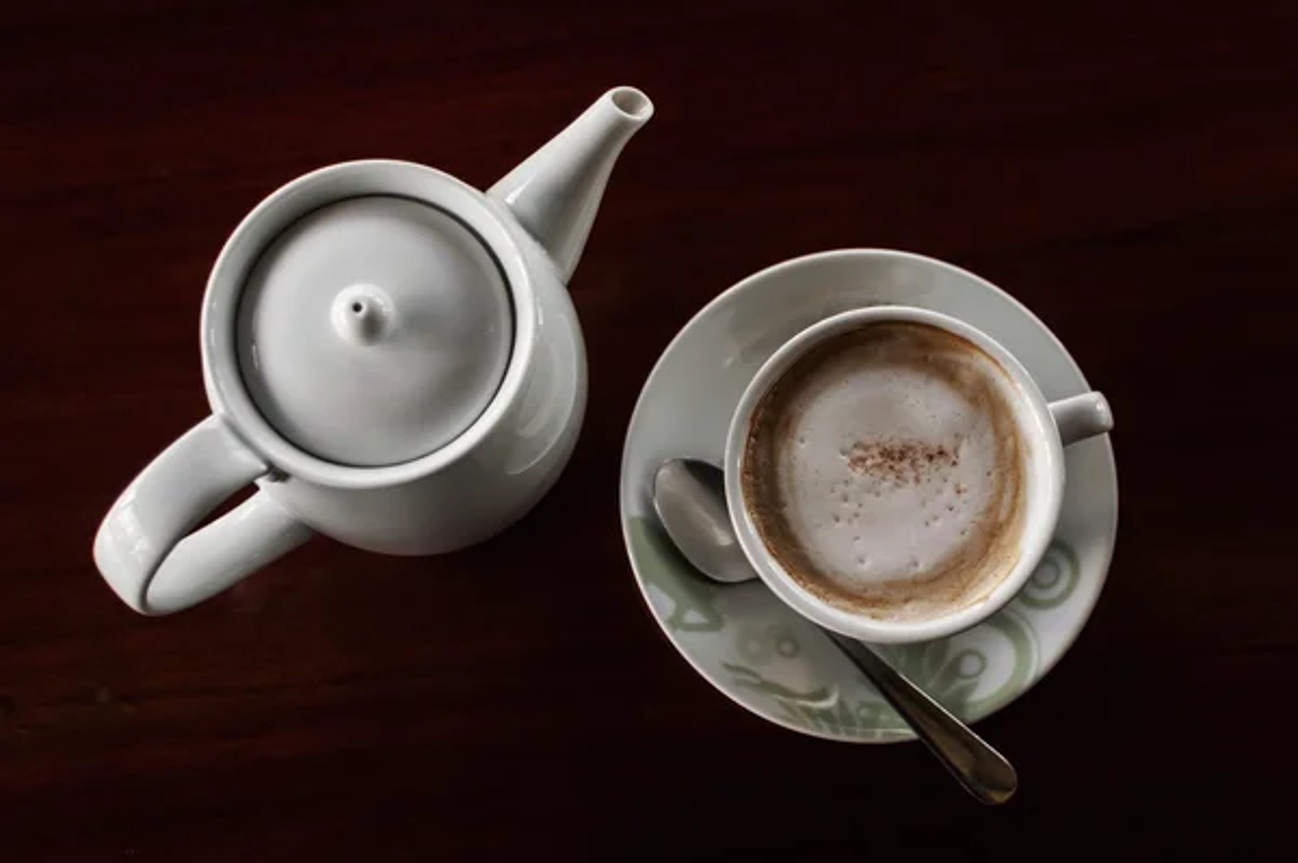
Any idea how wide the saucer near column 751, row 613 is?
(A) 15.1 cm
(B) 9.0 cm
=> A
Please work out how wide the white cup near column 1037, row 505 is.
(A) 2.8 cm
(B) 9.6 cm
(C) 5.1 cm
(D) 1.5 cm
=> B
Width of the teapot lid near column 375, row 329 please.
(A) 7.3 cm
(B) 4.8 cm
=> A
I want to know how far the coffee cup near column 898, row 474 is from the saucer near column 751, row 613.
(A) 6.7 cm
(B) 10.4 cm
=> A
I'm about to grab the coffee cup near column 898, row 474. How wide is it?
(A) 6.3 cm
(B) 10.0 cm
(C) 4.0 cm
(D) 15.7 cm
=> B
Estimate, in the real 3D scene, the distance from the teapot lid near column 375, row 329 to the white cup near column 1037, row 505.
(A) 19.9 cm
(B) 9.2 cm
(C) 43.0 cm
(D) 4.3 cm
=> A
